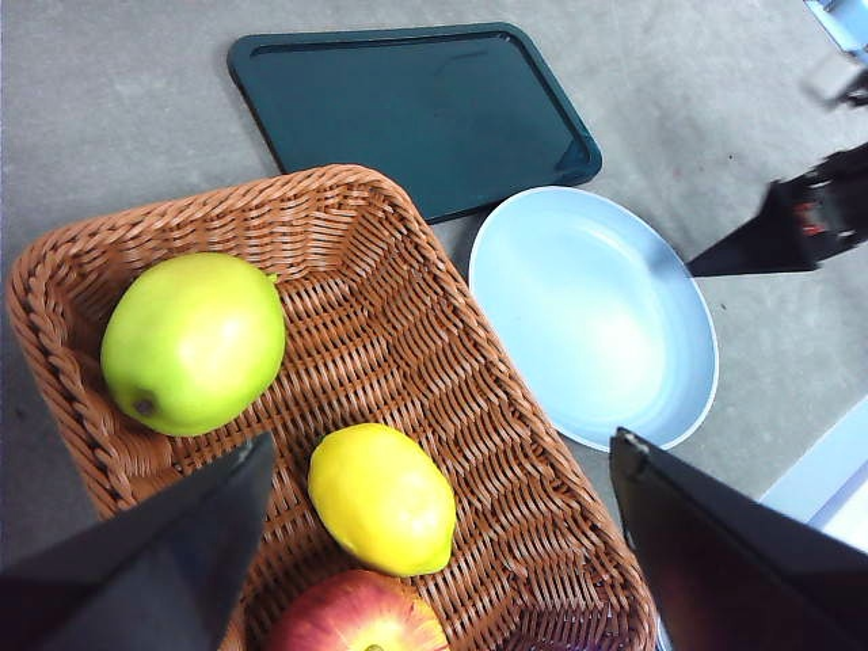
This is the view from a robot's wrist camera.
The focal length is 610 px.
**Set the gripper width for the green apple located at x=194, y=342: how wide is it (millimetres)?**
72 millimetres

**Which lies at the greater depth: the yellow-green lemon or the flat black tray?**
the flat black tray

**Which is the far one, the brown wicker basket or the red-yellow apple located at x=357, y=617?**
the brown wicker basket

